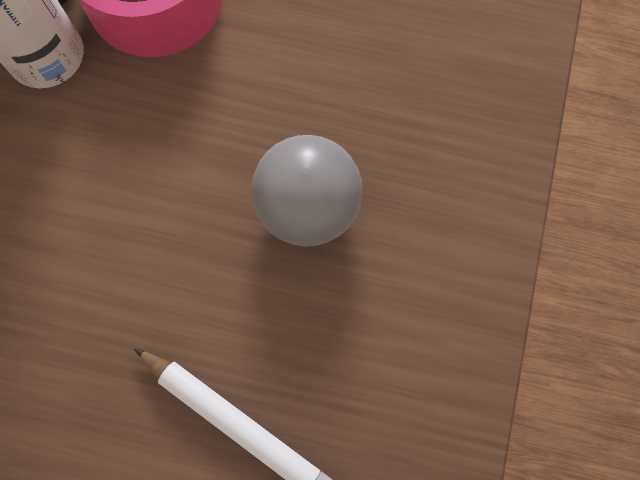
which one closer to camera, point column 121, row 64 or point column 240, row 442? point column 240, row 442
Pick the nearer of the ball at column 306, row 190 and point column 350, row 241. ball at column 306, row 190
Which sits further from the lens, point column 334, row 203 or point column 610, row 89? point column 610, row 89
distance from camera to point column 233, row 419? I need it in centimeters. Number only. 38.3
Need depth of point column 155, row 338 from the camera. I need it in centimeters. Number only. 41.1
